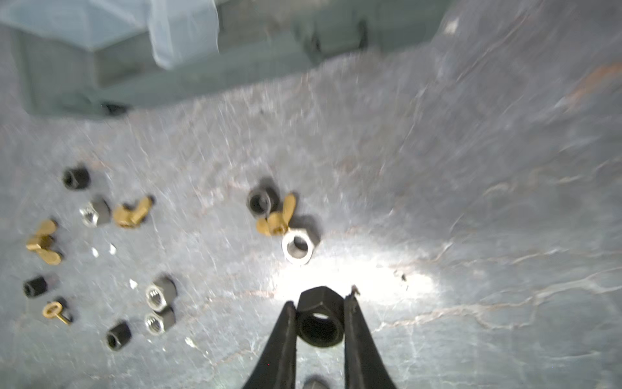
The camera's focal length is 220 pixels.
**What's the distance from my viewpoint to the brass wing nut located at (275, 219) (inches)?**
6.2 in.

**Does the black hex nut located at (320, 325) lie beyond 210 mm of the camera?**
No.

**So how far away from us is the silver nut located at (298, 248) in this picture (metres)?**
0.169 m.

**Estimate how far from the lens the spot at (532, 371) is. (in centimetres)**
13.4 cm.

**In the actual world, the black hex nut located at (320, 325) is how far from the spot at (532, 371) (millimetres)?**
145 mm.

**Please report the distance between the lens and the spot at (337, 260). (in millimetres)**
162 mm.

